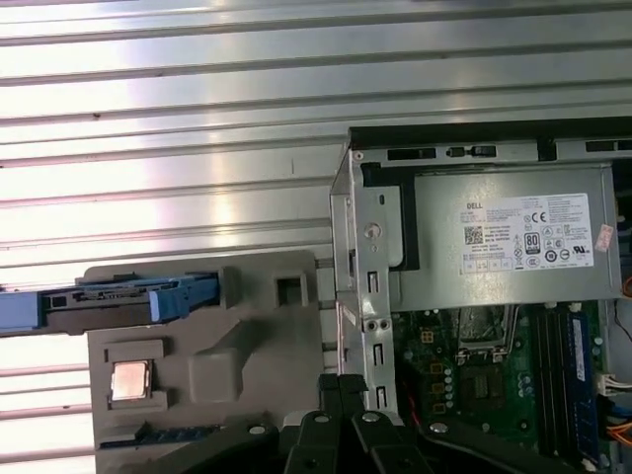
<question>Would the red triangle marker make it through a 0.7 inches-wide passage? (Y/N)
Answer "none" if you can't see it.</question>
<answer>none</answer>
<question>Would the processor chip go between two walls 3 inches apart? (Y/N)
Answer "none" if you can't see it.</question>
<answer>Y.</answer>
